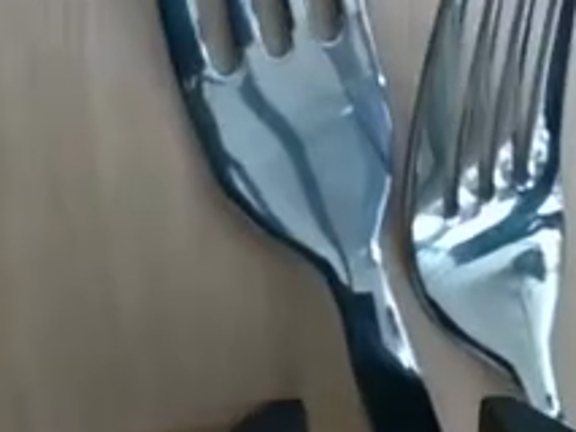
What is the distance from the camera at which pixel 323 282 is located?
3.87 inches

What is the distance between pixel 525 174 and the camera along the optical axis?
0.10 metres

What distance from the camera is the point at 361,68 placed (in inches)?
3.77

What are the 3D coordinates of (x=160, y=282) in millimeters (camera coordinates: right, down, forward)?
(-13, 7, 91)

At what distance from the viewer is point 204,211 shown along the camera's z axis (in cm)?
9.2

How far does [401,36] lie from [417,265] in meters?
0.03

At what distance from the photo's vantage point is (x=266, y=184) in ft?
0.31

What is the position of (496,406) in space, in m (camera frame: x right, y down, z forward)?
(0.024, 0.022, 0.100)

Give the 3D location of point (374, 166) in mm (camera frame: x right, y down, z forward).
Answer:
(10, -5, 97)

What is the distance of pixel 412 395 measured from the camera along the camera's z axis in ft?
0.34

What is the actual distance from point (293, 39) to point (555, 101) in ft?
0.11

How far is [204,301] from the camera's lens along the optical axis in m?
0.09

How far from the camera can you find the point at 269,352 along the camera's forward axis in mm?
97

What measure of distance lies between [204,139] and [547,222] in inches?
1.77

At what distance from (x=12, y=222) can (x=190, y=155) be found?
1.9cm

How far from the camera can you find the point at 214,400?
3.79 inches

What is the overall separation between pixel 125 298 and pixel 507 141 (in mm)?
48
